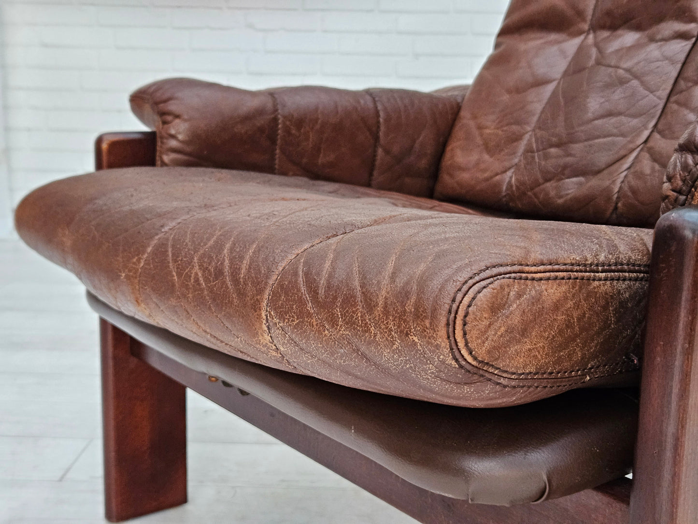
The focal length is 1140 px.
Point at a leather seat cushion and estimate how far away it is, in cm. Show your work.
Location: (353, 280)
Endpoints: (16, 216), (636, 329)
Size in pixels = √((636 − 16)² + (329 − 216)²) = 630 px
True size ≈ 52.0 cm
Depth = focal length × true size ÷ size in pixels = 1140 × 52.0 ÷ 630 = 94.1 cm
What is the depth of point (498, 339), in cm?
83.5
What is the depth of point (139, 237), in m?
1.231
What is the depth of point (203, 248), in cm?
111.6
